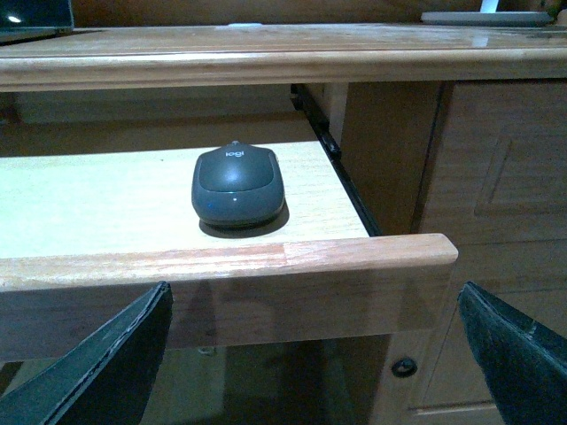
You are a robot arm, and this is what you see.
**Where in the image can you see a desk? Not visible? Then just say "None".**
(221,57)

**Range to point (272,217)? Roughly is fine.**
I'd say 9 inches.

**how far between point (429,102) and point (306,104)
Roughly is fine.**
Close to 5 inches.

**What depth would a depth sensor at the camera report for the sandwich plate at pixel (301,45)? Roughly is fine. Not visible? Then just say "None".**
None

